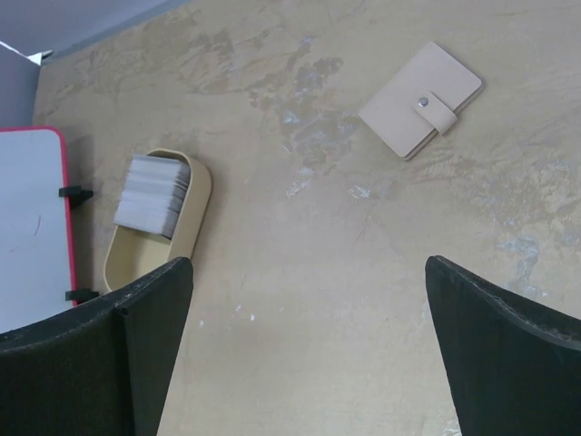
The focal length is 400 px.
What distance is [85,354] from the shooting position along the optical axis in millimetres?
81

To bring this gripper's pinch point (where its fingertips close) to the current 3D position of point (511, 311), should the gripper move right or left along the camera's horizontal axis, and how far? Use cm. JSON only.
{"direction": "right", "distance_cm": 4.5}

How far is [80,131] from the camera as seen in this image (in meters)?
0.664

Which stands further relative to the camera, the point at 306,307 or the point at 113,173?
the point at 113,173

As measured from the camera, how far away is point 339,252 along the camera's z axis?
408mm

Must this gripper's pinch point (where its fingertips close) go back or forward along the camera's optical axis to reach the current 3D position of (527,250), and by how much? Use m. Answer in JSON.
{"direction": "forward", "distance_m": 0.177}

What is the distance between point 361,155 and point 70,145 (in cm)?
50.7

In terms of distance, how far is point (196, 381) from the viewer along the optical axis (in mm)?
457

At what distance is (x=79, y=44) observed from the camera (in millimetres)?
729

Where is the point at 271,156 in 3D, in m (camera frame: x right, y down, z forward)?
(-0.021, -0.073, 0.474)

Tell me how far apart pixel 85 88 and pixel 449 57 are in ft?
1.931

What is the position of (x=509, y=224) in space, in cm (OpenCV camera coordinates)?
(19.5, 0.6, 33.8)

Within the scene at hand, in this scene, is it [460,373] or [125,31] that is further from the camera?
[125,31]

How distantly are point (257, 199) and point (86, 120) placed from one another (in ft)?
1.236

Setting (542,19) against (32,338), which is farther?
(542,19)

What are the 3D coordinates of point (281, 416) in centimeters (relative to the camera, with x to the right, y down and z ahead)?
(-0.9, 20.3, 40.0)

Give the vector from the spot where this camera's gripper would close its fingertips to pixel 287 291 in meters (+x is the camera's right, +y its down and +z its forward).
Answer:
(-0.010, 0.061, 0.278)

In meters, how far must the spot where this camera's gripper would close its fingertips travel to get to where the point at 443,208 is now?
0.261

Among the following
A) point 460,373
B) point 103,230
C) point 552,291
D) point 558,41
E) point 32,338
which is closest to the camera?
point 32,338

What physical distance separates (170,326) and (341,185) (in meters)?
0.318

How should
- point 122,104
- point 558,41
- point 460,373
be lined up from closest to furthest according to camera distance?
point 460,373
point 558,41
point 122,104

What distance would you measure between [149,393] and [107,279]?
1.423 feet

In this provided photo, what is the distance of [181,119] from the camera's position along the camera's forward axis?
0.560 meters

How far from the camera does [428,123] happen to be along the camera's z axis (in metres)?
0.385

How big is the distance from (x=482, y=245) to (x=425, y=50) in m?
0.206

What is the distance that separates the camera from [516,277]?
1.071 feet

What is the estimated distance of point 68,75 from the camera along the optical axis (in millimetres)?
717
